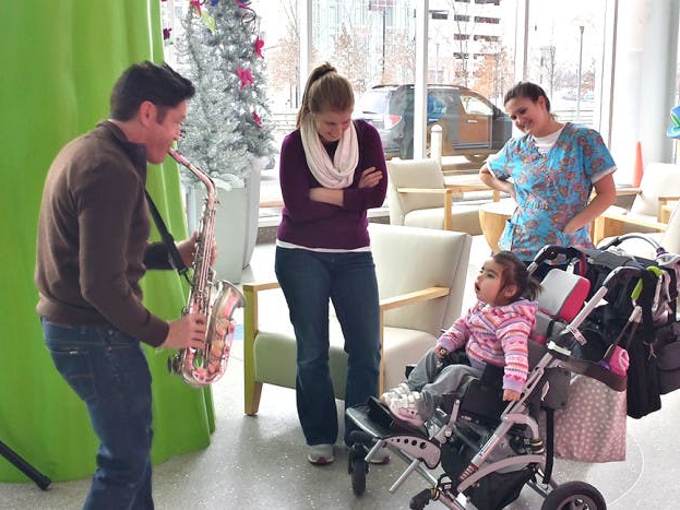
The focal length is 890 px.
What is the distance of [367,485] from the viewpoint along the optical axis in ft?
11.1

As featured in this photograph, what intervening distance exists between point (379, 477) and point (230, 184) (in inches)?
150

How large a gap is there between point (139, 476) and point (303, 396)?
1.24m

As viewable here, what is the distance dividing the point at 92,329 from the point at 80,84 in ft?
4.41

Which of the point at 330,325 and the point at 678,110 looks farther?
the point at 678,110

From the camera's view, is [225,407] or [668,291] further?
[225,407]

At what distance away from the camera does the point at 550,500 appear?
2860 millimetres

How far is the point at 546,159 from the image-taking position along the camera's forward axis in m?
3.51

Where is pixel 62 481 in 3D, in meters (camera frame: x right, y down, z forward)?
(-1.07, 0.87, 3.44)

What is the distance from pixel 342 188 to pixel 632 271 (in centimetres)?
110

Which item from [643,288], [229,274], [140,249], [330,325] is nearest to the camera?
[140,249]

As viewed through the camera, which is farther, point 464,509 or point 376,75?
point 376,75

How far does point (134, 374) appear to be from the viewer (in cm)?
231

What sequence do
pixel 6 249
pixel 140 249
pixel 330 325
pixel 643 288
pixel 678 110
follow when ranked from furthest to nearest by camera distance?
1. pixel 678 110
2. pixel 330 325
3. pixel 6 249
4. pixel 643 288
5. pixel 140 249

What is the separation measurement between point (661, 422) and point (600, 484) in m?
0.85

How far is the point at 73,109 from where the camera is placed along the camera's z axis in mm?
3250

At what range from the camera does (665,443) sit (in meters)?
3.83

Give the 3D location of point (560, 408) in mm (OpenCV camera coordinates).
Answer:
(730, 509, 2934)

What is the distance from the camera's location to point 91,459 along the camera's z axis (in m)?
3.47

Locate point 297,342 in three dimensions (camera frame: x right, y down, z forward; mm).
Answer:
(-168, 345, 3507)

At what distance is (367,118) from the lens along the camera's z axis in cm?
1002

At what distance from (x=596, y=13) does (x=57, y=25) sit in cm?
978

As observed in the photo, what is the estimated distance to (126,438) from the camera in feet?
7.54
